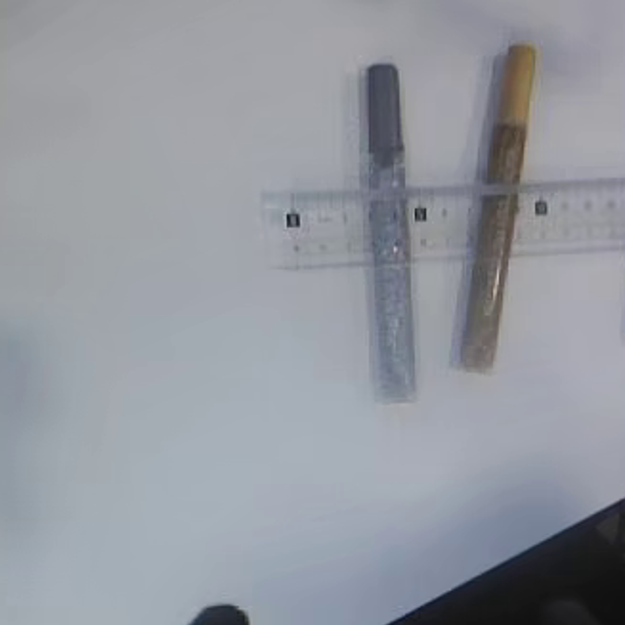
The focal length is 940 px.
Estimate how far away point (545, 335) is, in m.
0.390
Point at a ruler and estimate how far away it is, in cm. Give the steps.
Position in the image: (580, 215)
Edges: (464, 186), (467, 257)
Size in pixels = sqrt((467 - 464)**2 + (257 - 186)**2) = 71 px
True size ~ 2.8 cm
Depth = focal length * true size / size in pixels = 940 * 2.8 / 71 = 37.1 cm
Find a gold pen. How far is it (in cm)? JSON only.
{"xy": [509, 138], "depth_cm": 37.3}
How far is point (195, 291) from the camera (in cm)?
36.1
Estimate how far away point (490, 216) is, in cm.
37.4
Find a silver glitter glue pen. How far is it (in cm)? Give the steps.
Position in the image: (394, 346)
Edges: (383, 65), (395, 401)
Size in pixels = sqrt((395 - 383)**2 + (401 - 65)**2) = 336 px
True size ~ 13.0 cm
Depth = focal length * true size / size in pixels = 940 * 13.0 / 336 = 36.4 cm
